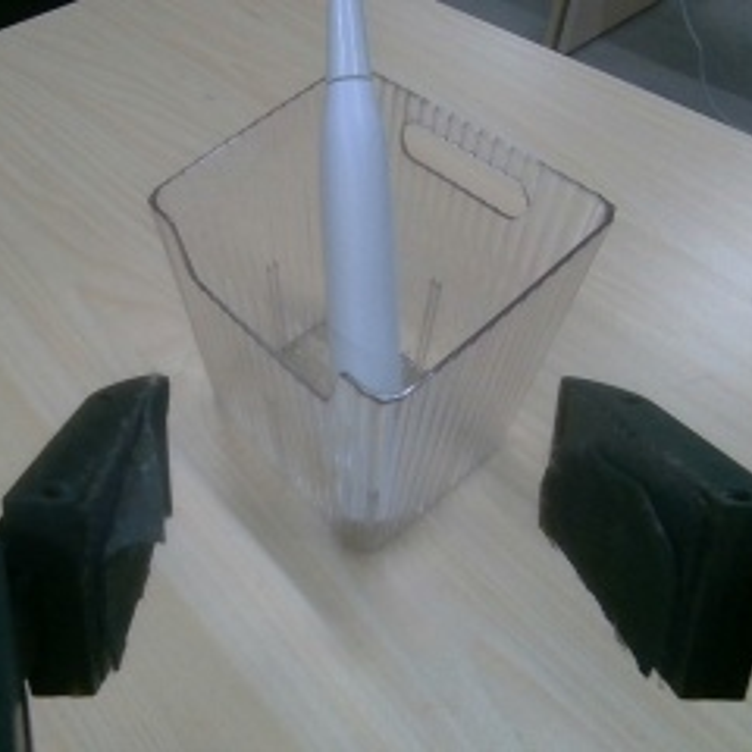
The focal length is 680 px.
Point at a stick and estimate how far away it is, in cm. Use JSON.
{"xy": [355, 202], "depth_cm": 22.2}
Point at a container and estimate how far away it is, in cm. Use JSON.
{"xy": [261, 267], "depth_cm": 26.5}
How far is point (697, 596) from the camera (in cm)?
6.9
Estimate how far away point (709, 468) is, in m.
0.07
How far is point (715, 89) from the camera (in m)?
1.31
